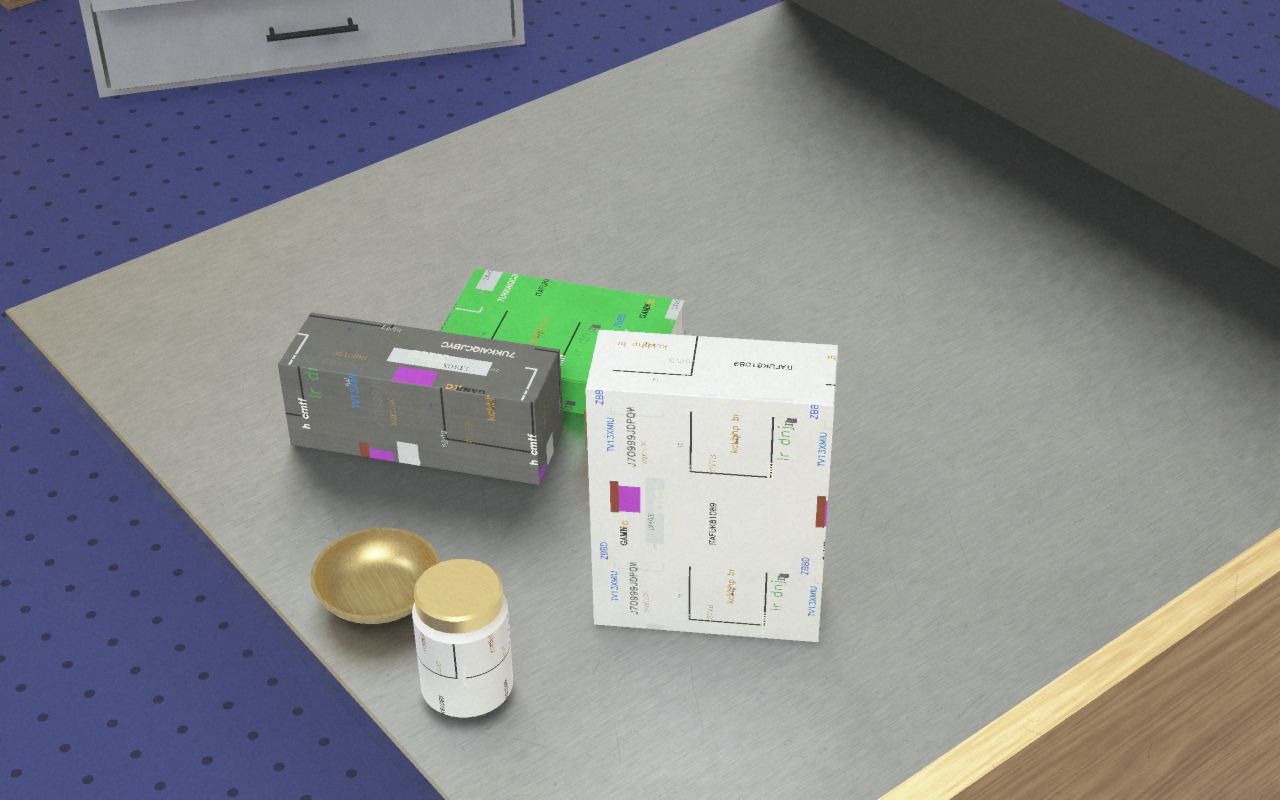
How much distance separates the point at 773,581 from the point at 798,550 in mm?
34

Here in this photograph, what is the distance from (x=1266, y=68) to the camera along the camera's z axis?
10.631 ft

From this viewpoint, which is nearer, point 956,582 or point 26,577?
point 956,582

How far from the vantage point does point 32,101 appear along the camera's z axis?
319.8 cm

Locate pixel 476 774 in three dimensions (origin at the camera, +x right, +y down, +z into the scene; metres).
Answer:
(-0.106, 0.242, 1.262)

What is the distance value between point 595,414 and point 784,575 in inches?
7.09

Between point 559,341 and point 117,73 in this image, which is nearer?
point 559,341

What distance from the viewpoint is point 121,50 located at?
3151mm

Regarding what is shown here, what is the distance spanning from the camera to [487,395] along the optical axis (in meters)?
1.436

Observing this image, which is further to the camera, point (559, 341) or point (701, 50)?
point (701, 50)

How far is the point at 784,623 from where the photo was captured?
4.400ft

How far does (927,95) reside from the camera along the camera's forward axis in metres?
1.924

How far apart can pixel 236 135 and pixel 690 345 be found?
200.3 centimetres

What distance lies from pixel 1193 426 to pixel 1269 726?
18.61 inches

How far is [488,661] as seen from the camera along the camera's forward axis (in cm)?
126.7

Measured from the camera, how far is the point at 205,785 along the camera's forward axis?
208.0cm

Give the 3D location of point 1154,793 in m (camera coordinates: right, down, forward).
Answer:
(0.272, 0.208, 1.029)
